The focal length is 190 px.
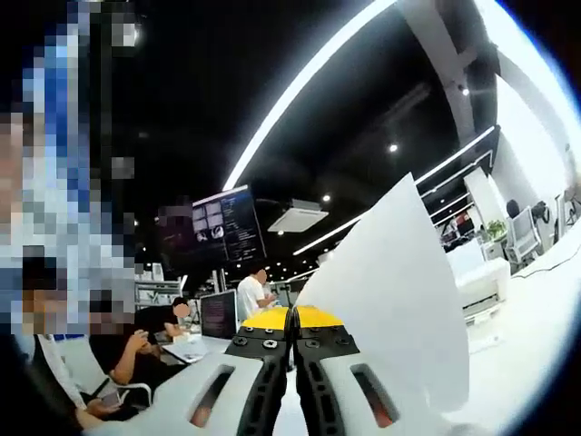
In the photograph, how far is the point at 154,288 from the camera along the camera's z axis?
146.10 inches

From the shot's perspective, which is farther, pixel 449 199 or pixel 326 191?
pixel 449 199

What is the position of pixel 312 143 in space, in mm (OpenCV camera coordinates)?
(291, -1031, 2400)

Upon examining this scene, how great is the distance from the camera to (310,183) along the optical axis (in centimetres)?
318.2

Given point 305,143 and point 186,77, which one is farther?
point 305,143

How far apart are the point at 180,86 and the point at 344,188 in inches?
122.31

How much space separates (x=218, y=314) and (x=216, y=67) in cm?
200.7

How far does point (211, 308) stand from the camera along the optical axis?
2.683 feet

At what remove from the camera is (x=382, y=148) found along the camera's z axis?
2602 millimetres

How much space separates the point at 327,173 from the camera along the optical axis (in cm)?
298.8

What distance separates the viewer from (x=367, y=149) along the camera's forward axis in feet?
8.513

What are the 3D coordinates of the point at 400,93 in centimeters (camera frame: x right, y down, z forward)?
(134.6, -157.0, 166.4)

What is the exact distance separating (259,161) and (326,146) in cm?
94.8

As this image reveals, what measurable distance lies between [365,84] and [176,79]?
1.995m

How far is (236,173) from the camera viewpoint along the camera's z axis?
220.0 centimetres

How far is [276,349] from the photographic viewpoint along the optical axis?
6.7 centimetres

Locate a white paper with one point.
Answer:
(390, 282)

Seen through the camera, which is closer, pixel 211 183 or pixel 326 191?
pixel 211 183
